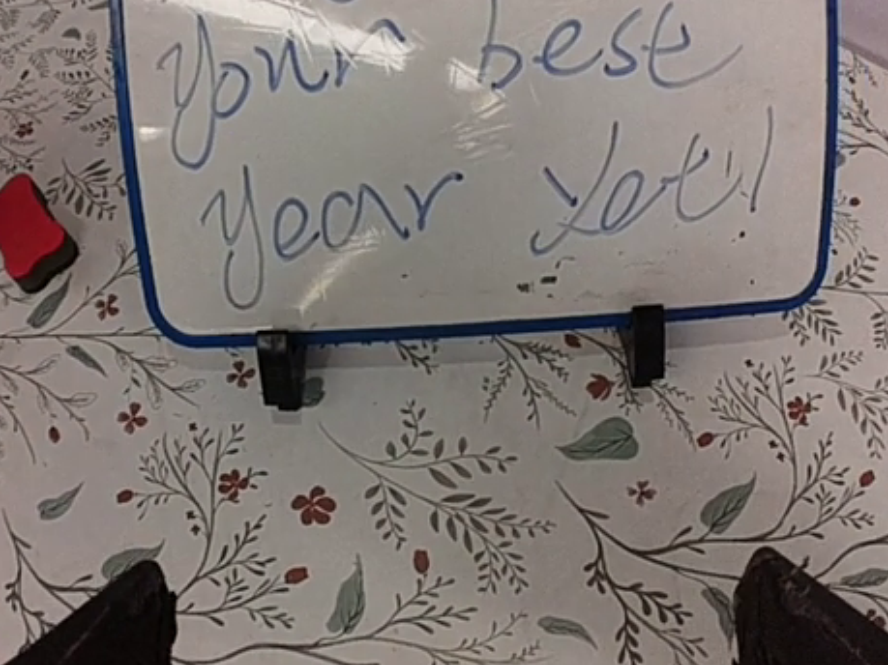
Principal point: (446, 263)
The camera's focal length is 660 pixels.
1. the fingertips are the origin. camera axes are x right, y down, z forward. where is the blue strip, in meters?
(0.024, -0.027, 0.174)
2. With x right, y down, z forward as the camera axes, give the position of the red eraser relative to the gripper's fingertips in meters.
(-0.209, -0.060, 0.199)
